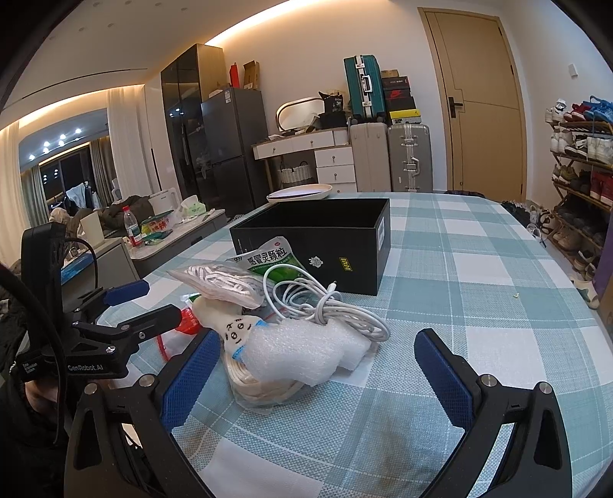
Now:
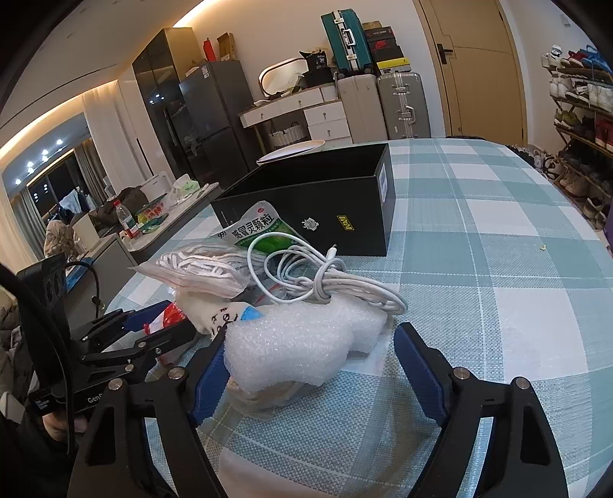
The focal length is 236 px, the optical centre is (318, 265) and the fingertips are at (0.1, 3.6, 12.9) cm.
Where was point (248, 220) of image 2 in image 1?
[264, 251]
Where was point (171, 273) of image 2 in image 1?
[198, 282]
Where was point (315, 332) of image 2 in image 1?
[317, 344]
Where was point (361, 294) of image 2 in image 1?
[355, 320]
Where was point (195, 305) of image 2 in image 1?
[212, 314]
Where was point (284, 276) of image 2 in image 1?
[289, 302]
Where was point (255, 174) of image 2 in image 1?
[269, 210]
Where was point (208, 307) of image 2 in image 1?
[224, 317]
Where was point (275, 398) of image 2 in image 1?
[275, 397]
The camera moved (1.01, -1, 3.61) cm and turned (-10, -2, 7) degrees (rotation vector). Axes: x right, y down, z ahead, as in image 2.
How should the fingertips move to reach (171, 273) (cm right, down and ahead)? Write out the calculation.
Same point in image 1: (198, 282)
Lens distortion: too large to triangulate
Estimated depth ≈ 13.1 cm
Right of the camera ≈ -9.5 cm
Down from the camera ≈ 0.5 cm
From the fingertips = (right, down, depth) - fingertips = (-9.5, 0.5, 13.1) - (0.1, 3.6, 12.9) = (-9.6, -3.1, 0.2) cm
Between the fingers? no
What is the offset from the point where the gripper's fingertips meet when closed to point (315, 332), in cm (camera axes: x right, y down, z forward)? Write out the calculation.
Same point in image 1: (317, 344)
Lens distortion: small
Corrected for the turn = (317, 344) rotated by (10, 2, -7) degrees = (332, 300)
Parallax in y = 300 - 332 = -32 px
Pixels from centre = 300 - 265 = 35 px
Depth = (focal length * move down - pixels from centre * move ahead) / parallax = (236 * (-1) - 35 * 3.61) / (-32) = (-236 - 126.35) / (-32) = -362.35 / (-32) = 11.3 cm
Right of the camera = (x - centre x) * depth / focal length = (315 - 318) * 11.3 / 236 = -0.1 cm
Down from the camera = (y - centre y) * depth / focal length = (332 - 265) * 11.3 / 236 = 3.2 cm
From the fingertips = (right, down, depth) - fingertips = (-0.1, 3.2, 11.3) - (0.1, 3.6, 12.9) = (-0.2, -0.4, -1.6) cm
Between the fingers? yes
